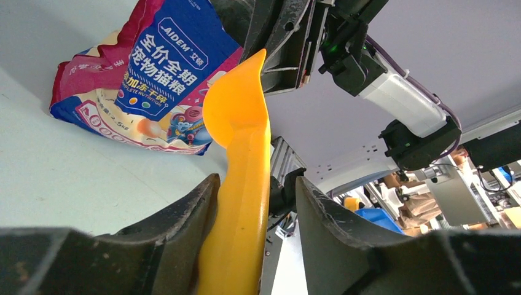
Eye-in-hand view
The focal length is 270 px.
Query: How far laterally do the gripper fingers have to travel to be aligned with the scoop handle @ (x=232, y=250)? (Unit: mm)
Result: left by 8
Query: Should the jaws be shifted right to match up with the bag @ (x=131, y=87)?
Result: no
Query: Camera distance of the bag @ (x=131, y=87)? (Unit: mm) Leave out the unit.
Result: 352
